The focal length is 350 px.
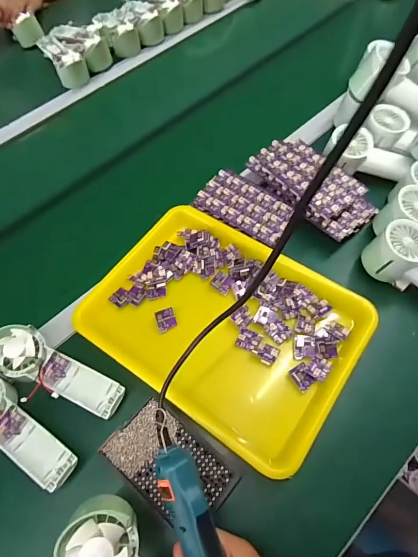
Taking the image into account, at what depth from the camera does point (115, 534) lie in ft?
0.879

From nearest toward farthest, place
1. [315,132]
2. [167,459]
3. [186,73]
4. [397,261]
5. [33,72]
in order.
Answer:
[167,459] → [397,261] → [315,132] → [186,73] → [33,72]

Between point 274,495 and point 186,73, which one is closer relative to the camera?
point 274,495

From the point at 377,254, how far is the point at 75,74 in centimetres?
71.0

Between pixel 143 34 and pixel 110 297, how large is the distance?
25.71 inches

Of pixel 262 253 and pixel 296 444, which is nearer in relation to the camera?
pixel 296 444

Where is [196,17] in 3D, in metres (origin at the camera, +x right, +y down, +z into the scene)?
(-0.032, -0.626, 0.878)

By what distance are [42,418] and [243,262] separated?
0.329m

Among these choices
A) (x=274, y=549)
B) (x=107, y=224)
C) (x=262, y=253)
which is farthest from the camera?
(x=107, y=224)

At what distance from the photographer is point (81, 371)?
42.8cm

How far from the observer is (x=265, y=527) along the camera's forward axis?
379mm

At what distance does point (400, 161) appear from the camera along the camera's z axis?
578mm

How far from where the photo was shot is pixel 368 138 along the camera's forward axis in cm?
55.6

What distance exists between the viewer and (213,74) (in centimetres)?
99.7

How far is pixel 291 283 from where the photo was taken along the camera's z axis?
489mm

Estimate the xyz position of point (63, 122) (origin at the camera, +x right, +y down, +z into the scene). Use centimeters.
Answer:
(-33.2, -35.2, 80.0)

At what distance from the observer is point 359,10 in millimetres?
896

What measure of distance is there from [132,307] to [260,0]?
0.893 metres

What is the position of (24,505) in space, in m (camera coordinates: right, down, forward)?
(-0.258, 0.317, 0.457)

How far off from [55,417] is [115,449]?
0.081 meters

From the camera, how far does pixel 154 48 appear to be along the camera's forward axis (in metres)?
0.834

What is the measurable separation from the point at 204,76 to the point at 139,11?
222 mm

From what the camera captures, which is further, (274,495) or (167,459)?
(274,495)
